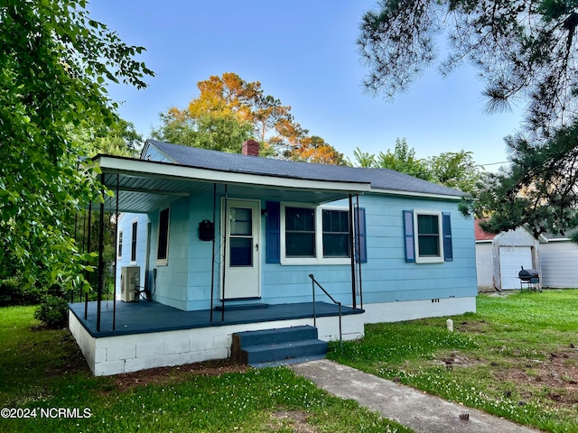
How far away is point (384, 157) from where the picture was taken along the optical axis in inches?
848

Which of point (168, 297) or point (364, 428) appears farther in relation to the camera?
point (168, 297)

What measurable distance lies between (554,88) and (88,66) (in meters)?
4.85

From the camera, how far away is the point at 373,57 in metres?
4.61

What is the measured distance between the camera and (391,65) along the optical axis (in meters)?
4.62

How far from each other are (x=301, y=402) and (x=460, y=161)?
2058 cm

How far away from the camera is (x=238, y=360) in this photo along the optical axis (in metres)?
5.06

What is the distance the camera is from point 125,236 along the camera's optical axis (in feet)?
35.8

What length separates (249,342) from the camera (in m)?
5.18

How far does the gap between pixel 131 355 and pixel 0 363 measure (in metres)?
2.17

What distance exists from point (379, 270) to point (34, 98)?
687cm

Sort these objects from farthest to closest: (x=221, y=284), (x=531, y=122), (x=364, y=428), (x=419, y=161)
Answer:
(x=419, y=161) → (x=221, y=284) → (x=531, y=122) → (x=364, y=428)

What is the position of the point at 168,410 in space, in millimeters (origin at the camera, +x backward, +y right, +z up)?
(-3369, -1061, -1713)

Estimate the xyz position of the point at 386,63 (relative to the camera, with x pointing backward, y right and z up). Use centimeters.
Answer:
(-462, 118, 185)

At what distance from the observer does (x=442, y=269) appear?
357 inches

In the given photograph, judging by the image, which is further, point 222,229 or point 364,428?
point 222,229

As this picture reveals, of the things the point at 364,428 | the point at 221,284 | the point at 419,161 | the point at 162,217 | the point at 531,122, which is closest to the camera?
the point at 364,428

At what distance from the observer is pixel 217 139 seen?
20625mm

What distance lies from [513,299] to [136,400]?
12.1m

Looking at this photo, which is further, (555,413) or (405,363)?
(405,363)

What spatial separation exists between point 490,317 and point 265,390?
6.69 meters

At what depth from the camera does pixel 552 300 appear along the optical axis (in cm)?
1162

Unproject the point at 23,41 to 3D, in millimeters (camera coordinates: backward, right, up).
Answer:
(-3000, -2078, 1370)
